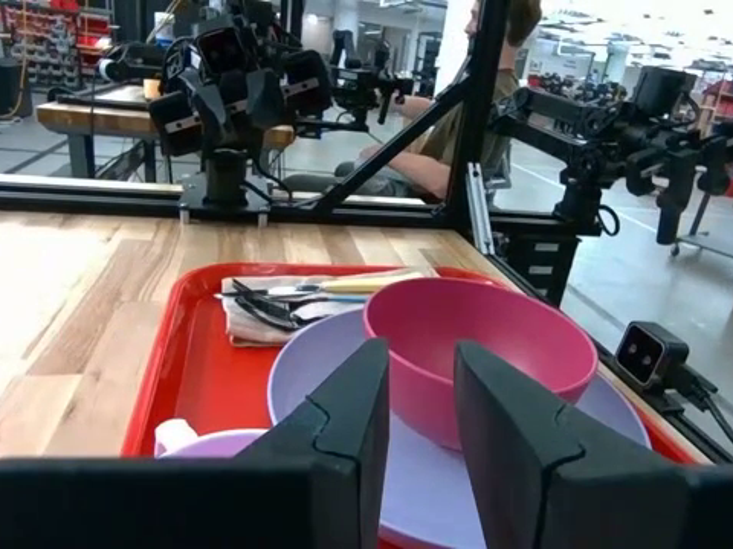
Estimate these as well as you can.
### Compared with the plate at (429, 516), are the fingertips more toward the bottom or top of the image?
top

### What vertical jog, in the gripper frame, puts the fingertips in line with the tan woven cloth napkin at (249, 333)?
133 millimeters down

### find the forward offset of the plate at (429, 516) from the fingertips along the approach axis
roughly 118 millimeters

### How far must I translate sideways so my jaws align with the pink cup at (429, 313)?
25 millimeters right

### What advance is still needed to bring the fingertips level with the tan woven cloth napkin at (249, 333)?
roughly 285 millimeters

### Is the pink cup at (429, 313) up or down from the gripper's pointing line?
down

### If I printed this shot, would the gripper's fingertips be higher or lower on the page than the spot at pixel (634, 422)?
higher

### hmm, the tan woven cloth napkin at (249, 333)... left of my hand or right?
left

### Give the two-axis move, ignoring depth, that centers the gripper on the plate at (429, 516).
15 millimeters right / 164 millimeters down

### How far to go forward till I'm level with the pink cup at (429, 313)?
roughly 254 millimeters

